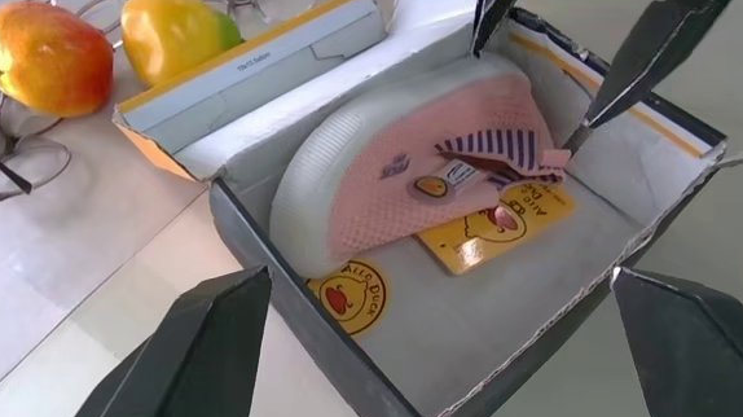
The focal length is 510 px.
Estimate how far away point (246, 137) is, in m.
0.222
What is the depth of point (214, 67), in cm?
27.6
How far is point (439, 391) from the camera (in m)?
0.226
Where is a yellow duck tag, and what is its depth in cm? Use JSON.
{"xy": [464, 244], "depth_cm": 25.6}
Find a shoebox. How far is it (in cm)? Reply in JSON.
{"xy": [426, 347], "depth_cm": 23.6}
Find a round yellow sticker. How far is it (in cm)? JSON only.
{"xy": [355, 293], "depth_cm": 24.9}
